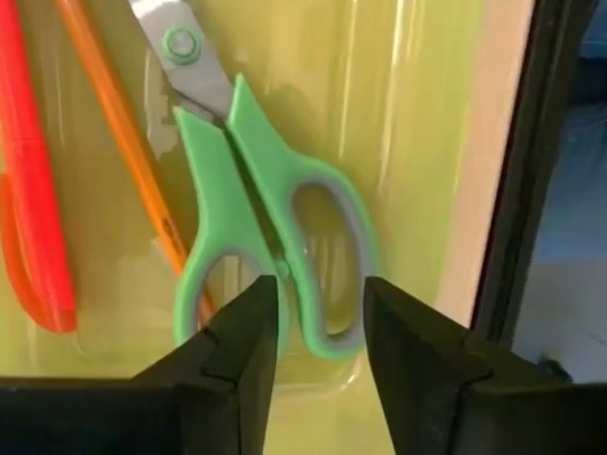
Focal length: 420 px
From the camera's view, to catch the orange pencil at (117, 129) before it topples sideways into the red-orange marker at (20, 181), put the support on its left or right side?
left
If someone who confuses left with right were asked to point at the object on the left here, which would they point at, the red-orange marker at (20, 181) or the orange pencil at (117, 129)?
the orange pencil
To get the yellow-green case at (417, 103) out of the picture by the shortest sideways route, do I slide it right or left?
right
